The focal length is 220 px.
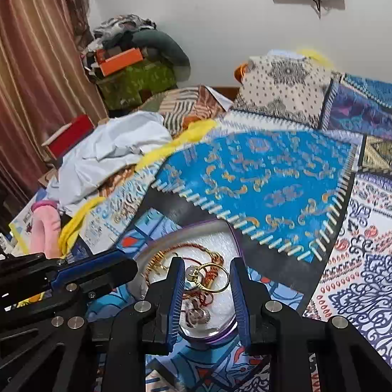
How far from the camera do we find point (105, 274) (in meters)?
0.12

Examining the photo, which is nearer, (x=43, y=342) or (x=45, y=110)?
(x=43, y=342)

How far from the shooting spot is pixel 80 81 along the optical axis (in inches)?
53.63

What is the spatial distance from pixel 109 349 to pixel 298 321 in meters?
0.07

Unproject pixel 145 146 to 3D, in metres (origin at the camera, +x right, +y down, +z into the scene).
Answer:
(-0.158, -0.158, 0.673)

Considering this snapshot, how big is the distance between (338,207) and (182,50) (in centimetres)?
157.7

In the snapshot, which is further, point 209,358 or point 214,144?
point 214,144

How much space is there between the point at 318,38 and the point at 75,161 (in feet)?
4.48

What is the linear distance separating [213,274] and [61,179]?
0.70 metres

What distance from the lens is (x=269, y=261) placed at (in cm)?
18.2

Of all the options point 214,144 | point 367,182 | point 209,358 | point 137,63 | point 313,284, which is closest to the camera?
point 209,358

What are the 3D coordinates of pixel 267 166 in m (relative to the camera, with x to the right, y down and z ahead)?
(0.088, -0.038, 0.261)

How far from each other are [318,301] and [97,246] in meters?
0.28

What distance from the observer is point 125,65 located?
46.64 inches

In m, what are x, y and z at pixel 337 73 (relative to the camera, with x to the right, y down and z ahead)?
(0.385, -0.349, 0.447)

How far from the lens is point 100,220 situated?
308 millimetres

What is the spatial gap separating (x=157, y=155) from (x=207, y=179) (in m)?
0.20

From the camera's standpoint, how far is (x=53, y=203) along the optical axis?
0.58m

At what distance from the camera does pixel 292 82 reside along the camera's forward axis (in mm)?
435

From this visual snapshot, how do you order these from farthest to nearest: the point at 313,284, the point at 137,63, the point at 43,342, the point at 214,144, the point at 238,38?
the point at 137,63
the point at 238,38
the point at 214,144
the point at 313,284
the point at 43,342

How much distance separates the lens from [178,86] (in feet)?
5.49

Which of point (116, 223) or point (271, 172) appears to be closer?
point (271, 172)

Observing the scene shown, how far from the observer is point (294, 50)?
1.02 meters
